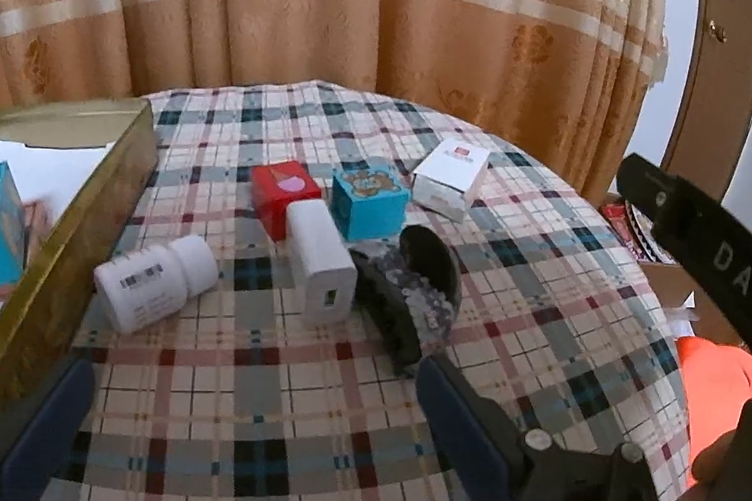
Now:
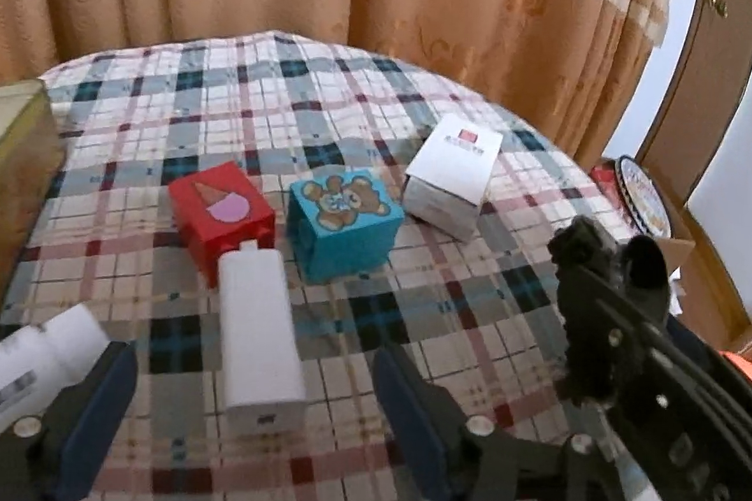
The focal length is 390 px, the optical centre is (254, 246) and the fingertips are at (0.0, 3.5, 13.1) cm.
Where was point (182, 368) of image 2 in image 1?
[258, 287]
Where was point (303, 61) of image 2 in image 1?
[340, 104]
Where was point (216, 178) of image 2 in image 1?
[281, 168]
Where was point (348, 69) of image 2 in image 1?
[375, 110]
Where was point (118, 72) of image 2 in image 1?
[193, 105]
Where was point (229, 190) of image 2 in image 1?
[291, 175]
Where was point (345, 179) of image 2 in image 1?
[370, 172]
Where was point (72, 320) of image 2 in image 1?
[188, 241]
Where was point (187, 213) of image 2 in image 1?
[262, 188]
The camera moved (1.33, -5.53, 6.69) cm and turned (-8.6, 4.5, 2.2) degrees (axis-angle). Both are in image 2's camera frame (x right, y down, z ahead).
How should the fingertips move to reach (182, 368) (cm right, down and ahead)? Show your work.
In image 1: (258, 287)
Lens distortion: small
Corrected for the turn = (258, 287) rotated by (8.6, -4.5, -2.2) degrees = (228, 229)
Disparity in y = 229 - 368 = -139 px
Pixels from centre = 229 - 246 = -17 px
Depth = (focal length * move down - pixels from centre * move ahead) / disparity = (390 * (-5.53) - (-17) * 6.69) / (-139) = (-2156.7 - (-113.73)) / (-139) = -2042.97 / (-139) = 14.7 cm
Right of the camera: about -2.8 cm
Down from the camera: about 4.8 cm
From the fingertips = (right, down, depth) - fingertips = (-2.8, 4.8, 14.7) - (0.0, 3.5, 13.1) = (-2.8, 1.3, 1.6) cm
Between the fingers? maybe
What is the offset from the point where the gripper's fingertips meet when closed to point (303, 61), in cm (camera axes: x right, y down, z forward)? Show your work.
In image 1: (340, 104)
Lens distortion: too large to triangulate
Depth by eye: about 28.7 cm
Right of the camera: about 4.0 cm
Down from the camera: about -14.9 cm
From the fingertips = (right, down, depth) - fingertips = (4.0, -14.9, 28.7) - (0.0, 3.5, 13.1) = (4.0, -18.4, 15.6) cm
Between the fingers? no
